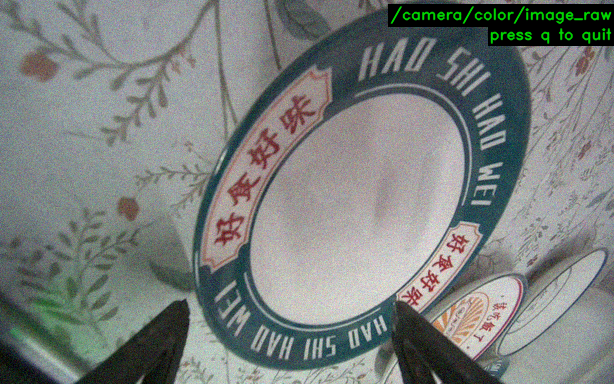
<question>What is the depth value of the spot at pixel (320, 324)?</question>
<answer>about 139 millimetres</answer>
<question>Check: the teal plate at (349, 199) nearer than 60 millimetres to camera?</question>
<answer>nope</answer>
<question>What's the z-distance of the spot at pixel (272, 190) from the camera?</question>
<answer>about 92 millimetres</answer>
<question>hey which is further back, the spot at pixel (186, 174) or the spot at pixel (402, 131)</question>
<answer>the spot at pixel (402, 131)</answer>
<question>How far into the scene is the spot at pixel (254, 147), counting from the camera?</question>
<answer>about 79 millimetres</answer>
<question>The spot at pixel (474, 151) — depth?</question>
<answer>about 121 millimetres</answer>
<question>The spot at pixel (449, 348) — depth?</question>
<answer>about 64 millimetres</answer>
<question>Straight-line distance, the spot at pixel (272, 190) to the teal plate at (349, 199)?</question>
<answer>about 40 millimetres</answer>
